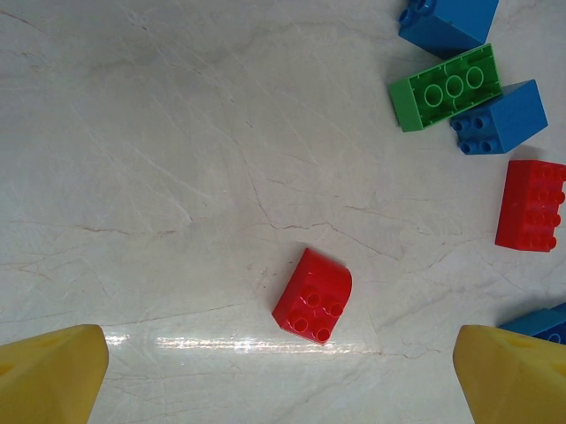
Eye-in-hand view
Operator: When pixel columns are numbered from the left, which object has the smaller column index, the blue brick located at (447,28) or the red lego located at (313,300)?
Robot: the red lego
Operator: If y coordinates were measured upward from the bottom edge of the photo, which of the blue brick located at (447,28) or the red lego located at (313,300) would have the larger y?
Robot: the blue brick
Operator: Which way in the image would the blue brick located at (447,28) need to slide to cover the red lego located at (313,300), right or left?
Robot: left
